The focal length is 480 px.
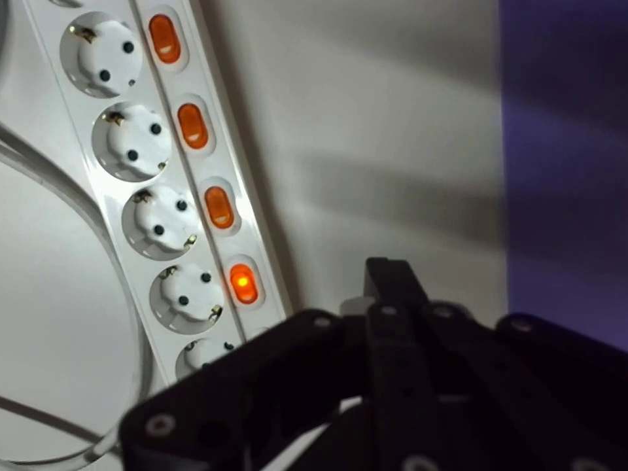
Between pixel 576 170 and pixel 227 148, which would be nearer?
pixel 227 148

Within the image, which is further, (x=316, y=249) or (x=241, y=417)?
(x=316, y=249)

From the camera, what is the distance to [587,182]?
0.274m

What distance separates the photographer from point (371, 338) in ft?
0.362

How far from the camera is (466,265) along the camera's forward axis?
285 millimetres

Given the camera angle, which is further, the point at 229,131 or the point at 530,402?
the point at 229,131

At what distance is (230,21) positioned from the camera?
0.844ft

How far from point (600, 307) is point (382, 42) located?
200 mm

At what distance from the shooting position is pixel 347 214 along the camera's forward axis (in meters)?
0.279

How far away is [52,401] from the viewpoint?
1.000ft

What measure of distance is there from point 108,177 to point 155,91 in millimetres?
48

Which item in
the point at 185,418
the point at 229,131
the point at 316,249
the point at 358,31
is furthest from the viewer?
the point at 316,249

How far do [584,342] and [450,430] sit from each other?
5.2 cm

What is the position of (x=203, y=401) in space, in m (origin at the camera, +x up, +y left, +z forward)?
(-0.032, 0.021, 0.091)

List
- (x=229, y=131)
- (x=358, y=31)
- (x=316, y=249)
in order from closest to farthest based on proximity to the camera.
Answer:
(x=229, y=131)
(x=358, y=31)
(x=316, y=249)

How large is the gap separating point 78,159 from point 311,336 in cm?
21.8

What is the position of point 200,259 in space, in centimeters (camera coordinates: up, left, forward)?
(-1.2, 5.8, 24.5)

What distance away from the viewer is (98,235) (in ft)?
0.904

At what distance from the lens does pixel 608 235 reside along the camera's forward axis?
280 millimetres

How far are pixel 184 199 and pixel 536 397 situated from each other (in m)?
0.204

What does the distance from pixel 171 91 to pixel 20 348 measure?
0.194 metres

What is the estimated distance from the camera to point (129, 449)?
78 mm

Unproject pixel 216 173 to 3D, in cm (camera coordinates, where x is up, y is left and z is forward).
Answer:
(3.1, 4.9, 23.9)
